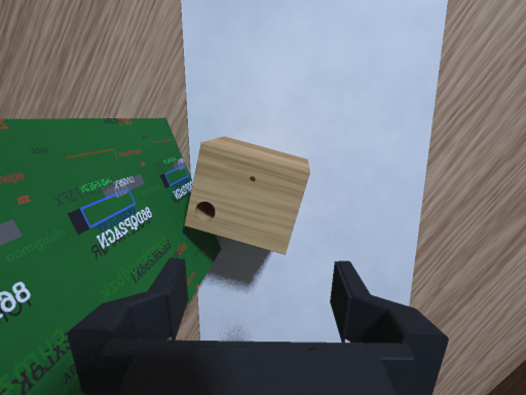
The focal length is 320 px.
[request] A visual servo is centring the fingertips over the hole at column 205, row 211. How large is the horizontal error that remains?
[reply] 5 cm
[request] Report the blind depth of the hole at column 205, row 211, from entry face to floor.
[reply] 2 cm
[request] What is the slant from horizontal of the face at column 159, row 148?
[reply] 90 deg
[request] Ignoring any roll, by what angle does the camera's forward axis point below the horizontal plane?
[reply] 74 deg
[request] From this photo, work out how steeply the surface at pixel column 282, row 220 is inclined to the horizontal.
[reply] 0 deg
